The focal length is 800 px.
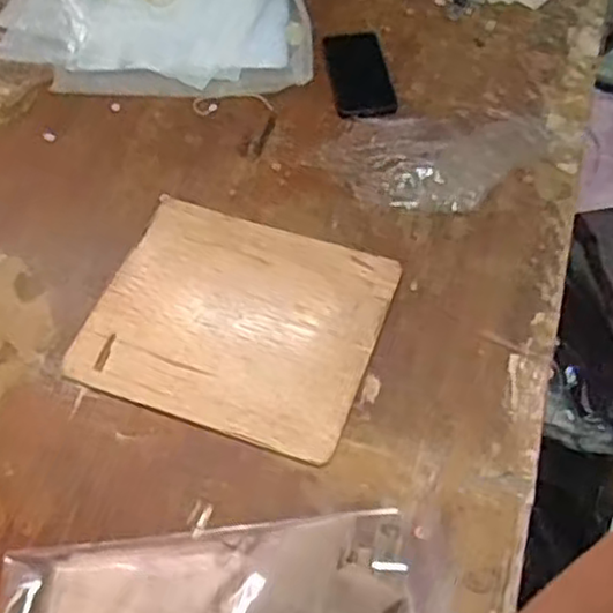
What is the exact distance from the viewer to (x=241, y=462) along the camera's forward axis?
28.97 inches

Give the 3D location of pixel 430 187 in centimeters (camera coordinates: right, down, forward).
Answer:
(14.2, -13.6, 90.9)

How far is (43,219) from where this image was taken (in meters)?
0.908

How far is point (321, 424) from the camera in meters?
0.755

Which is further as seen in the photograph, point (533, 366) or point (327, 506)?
point (533, 366)

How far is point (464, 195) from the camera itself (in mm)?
911

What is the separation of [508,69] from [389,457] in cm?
57.5

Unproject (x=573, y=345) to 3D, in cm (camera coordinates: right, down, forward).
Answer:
(42.8, 6.3, 128.6)

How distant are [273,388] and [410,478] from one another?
0.155m

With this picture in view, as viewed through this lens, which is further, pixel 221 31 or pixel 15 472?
pixel 221 31

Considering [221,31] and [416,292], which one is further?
[221,31]

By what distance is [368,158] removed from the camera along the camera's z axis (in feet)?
3.045

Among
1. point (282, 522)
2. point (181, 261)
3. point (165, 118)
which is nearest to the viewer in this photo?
point (282, 522)

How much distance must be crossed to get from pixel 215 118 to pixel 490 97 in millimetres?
351

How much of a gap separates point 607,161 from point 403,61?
42.1 centimetres

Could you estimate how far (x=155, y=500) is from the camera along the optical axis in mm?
722

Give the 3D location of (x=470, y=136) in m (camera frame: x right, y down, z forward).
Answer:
(0.200, -0.207, 0.965)

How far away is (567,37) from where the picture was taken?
3.507ft

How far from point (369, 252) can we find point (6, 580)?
1.551ft

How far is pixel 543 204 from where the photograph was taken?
2.972 ft

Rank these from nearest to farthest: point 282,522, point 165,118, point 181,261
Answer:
point 282,522, point 181,261, point 165,118

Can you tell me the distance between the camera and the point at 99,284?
0.846 metres

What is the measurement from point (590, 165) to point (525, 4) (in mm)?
286
